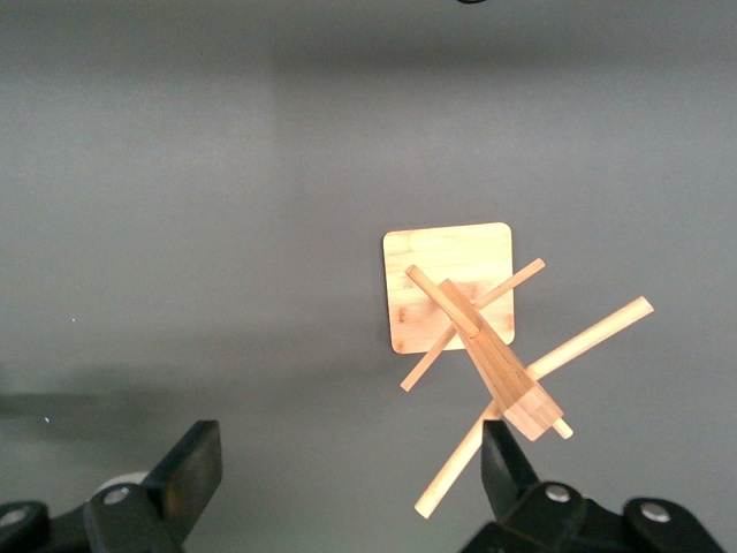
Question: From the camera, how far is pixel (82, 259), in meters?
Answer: Looks like 0.581 m.

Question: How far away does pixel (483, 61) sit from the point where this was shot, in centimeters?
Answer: Roughly 53.4 cm.

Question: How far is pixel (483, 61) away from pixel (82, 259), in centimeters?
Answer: Roughly 56.9 cm in a straight line.

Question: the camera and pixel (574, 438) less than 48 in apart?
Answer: Yes

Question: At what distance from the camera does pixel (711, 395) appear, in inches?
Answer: About 23.7 in from the camera.

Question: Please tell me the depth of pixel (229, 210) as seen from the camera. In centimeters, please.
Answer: It's 56.8 cm away.

